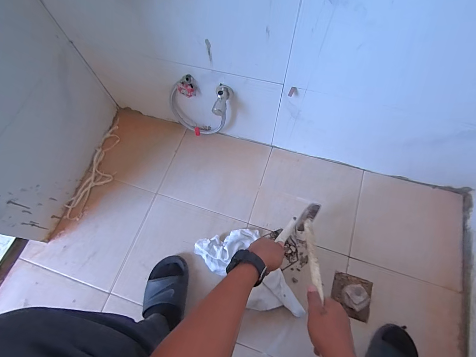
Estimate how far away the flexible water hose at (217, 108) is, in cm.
72.4
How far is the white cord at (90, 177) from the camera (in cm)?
80.1
